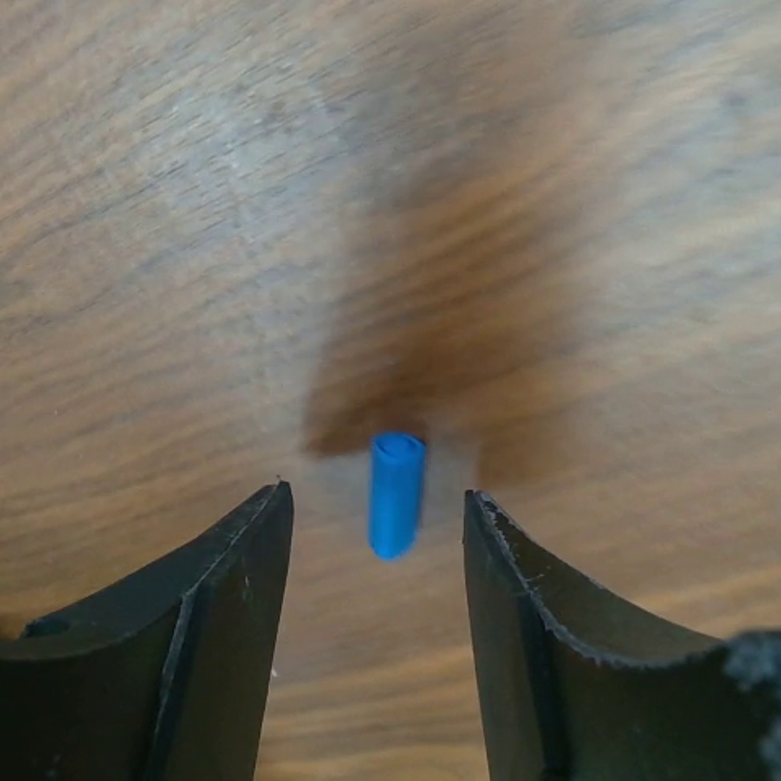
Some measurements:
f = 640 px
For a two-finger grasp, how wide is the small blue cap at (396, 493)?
14 mm

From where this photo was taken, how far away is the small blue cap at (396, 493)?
151 mm

